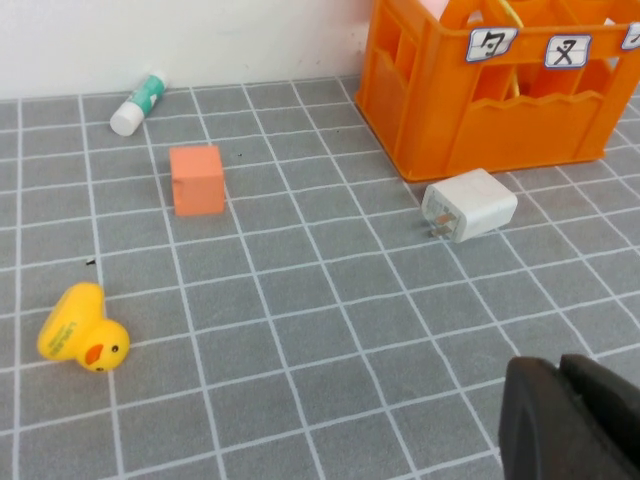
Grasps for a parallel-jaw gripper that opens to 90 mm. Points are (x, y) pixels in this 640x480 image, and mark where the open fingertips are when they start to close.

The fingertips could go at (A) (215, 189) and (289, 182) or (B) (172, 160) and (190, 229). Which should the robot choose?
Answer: B

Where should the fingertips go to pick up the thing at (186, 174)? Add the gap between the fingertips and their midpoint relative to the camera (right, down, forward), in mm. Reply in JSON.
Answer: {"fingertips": [[158, 194], [236, 188]], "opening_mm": 58, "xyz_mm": [-90, -44, 460]}

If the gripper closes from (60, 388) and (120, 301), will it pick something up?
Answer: Yes

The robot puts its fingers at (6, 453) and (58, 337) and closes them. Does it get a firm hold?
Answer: No

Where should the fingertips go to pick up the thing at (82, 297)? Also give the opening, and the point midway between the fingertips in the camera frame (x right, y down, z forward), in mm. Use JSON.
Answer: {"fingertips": [[20, 361], [144, 325]], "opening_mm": 69, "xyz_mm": [-134, 55, 352]}

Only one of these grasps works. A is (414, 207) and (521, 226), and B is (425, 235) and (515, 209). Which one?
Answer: B

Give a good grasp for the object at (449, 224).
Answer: [[432, 237], [520, 222]]

